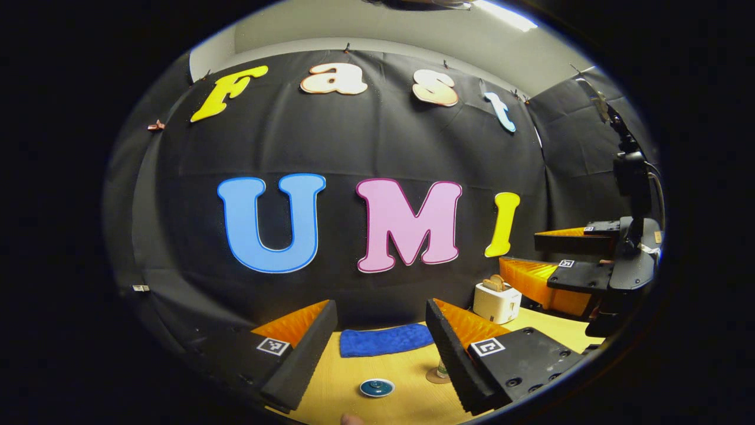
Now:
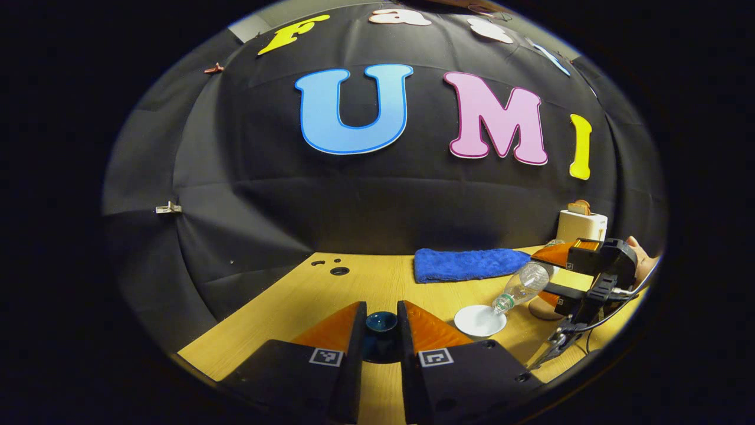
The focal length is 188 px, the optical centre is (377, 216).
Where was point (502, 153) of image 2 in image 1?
[409, 262]
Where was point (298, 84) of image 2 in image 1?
[220, 190]
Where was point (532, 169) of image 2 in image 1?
[442, 264]
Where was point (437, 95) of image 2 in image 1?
[348, 214]
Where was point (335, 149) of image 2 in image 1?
[259, 267]
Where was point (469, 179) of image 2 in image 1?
[376, 285]
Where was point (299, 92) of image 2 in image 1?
[221, 202]
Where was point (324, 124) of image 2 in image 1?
[247, 242]
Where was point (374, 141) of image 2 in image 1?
[291, 264]
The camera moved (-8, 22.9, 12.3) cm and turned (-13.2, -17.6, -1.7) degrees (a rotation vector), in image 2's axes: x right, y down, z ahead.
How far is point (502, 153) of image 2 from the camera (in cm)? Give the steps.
Match in image 1: (409, 262)
Lens distortion: too large to triangulate
Depth by eye ≈ 41.0 cm
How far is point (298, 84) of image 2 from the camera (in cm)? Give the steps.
Match in image 1: (220, 190)
Lens distortion: too large to triangulate
Depth by eye ≈ 37.3 cm
